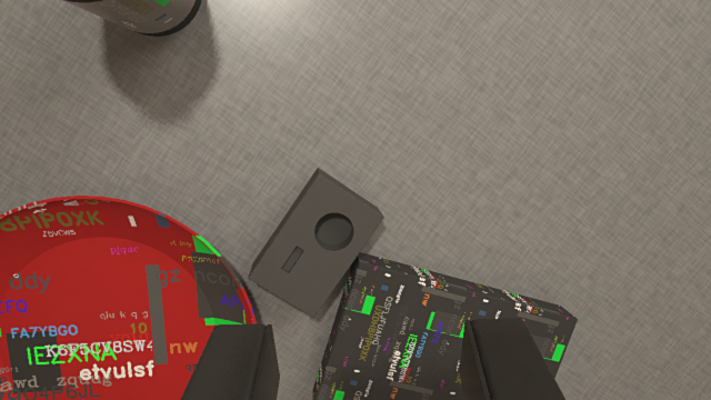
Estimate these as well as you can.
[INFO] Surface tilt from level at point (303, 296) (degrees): 0 deg
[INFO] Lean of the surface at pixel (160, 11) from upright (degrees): 0 deg
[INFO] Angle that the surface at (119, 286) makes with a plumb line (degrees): 90 deg
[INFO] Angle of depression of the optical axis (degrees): 78 deg
